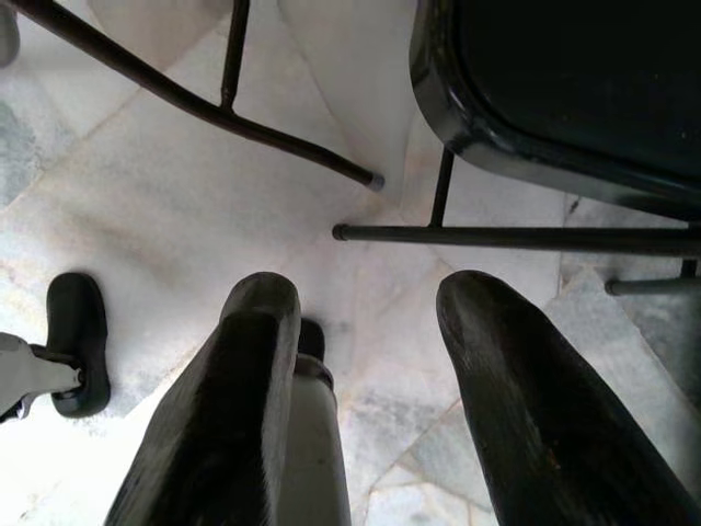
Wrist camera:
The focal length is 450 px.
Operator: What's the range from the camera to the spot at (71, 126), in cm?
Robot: ~61.4 cm.
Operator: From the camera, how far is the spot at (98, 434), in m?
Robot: ~0.615 m.
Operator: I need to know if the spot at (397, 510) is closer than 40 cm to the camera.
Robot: No.
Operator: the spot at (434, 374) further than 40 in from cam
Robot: No.
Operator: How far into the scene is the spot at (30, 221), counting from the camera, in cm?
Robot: ~61.9 cm.
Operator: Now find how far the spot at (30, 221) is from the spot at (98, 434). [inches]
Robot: ~12.3 in.
